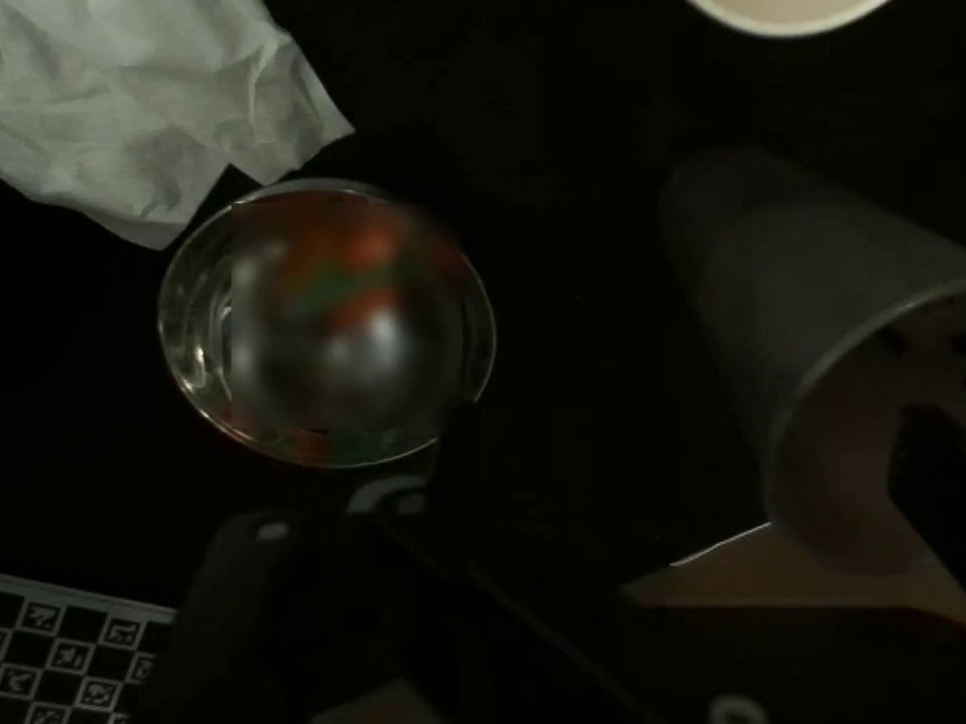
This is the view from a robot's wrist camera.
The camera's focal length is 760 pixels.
(1) Determine whether the tall cup @ 784,278 or the small metal bowl @ 330,319 is closer to the camera. Answer in JSON.
Solution: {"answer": "tall cup"}
(2) Width of the small metal bowl @ 330,319 greater than 3 inches? Answer in JSON.
Solution: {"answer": true}
(3) Find the distance between the tall cup @ 784,278 and the small metal bowl @ 330,319. Report lengths in inches. Answer in JSON.
Solution: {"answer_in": 7.3}
